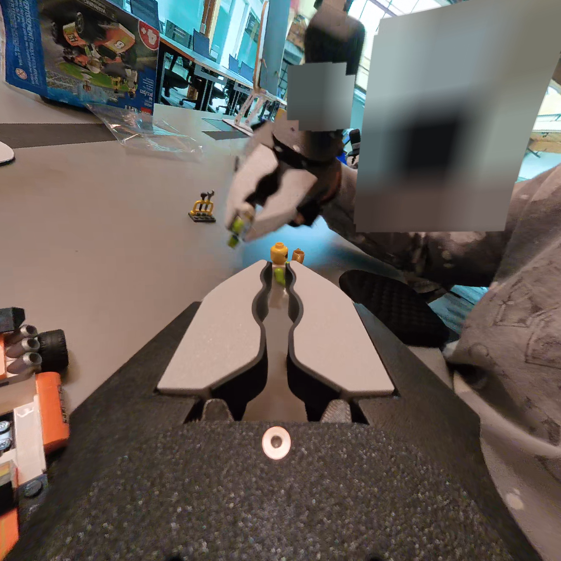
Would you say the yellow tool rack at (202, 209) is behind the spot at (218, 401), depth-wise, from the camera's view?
yes
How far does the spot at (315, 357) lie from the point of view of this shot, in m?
Approximately 0.072 m.
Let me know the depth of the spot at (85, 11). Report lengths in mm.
Depth: 321 mm.
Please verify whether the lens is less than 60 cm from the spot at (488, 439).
yes
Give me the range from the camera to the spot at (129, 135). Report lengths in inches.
Its depth is about 14.5 in.
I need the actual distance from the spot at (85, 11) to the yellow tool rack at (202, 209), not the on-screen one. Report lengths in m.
Close to 0.314 m.
